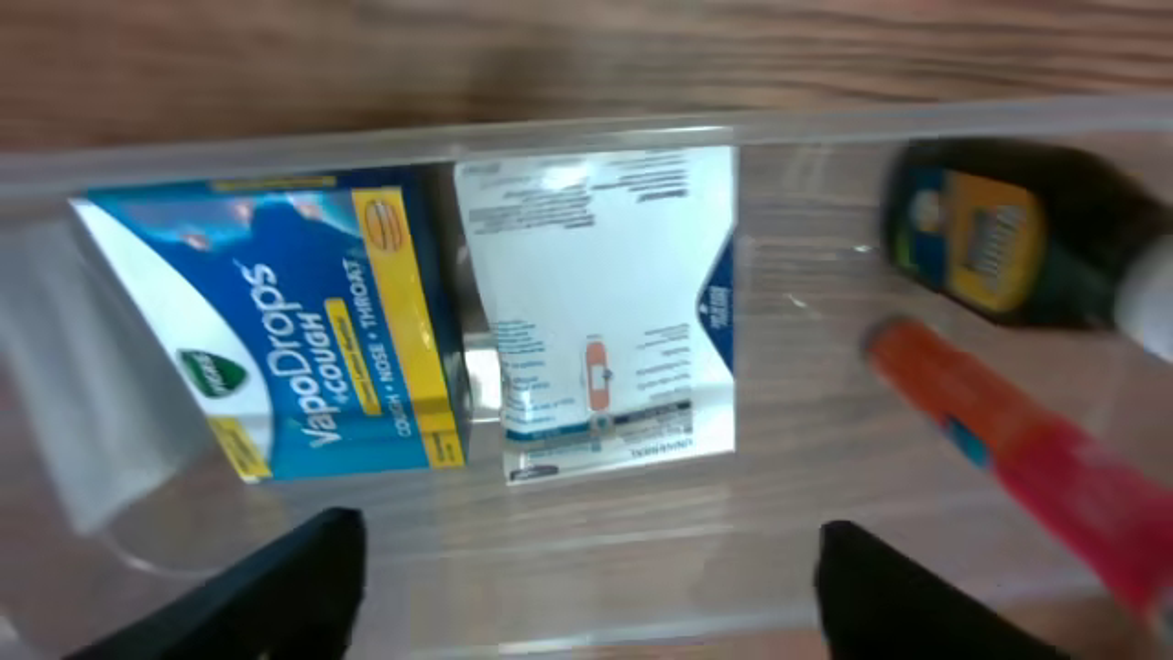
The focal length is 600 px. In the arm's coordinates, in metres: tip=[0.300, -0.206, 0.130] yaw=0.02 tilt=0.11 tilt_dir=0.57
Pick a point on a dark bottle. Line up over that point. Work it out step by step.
Dark bottle: at (1023, 230)
Spot straight below the gripper: (556, 323)
Gap right in the image ≈ 0.124 m
Gap up in the image ≈ 0.034 m
Image right, in the arm's axes = (cos(yaw), sin(yaw)) = (cos(0.02), sin(0.02)) = (1.000, 0.020)
Image up, in the arm's axes = (-sin(yaw), cos(yaw)) = (-0.020, 1.000)
Move = gap right × image right + gap up × image up = 0.124 × (1.000, 0.020) + 0.034 × (-0.020, 1.000) = (0.123, 0.036) m
New position = tip + move = (0.300, -0.206) + (0.123, 0.036) = (0.423, -0.170) m
Distance to move = √(0.123² + 0.036²) = 0.128 m
Lined up already (within 0.02 m)? 0.128 ≥ 0.02, so no
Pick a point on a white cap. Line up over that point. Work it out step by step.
White cap: at (1133, 294)
Spot straight below the gripper: (556, 323)
Gap right in the image ≈ 0.129 m
Gap up in the image ≈ 0.025 m
Image right, in the arm's axes = (cos(yaw), sin(yaw)) = (cos(0.02), sin(0.02)) = (1.000, 0.020)
Image up, in the arm's axes = (-sin(yaw), cos(yaw)) = (-0.020, 1.000)
Move = gap right × image right + gap up × image up = 0.129 × (1.000, 0.020) + 0.025 × (-0.020, 1.000) = (0.129, 0.028) m
New position = tip + move = (0.300, -0.206) + (0.129, 0.028) = (0.429, -0.178) m
Distance to move = √(0.129² + 0.028²) = 0.132 m
Lined up already (within 0.02 m)? 0.132 ≥ 0.02, so no
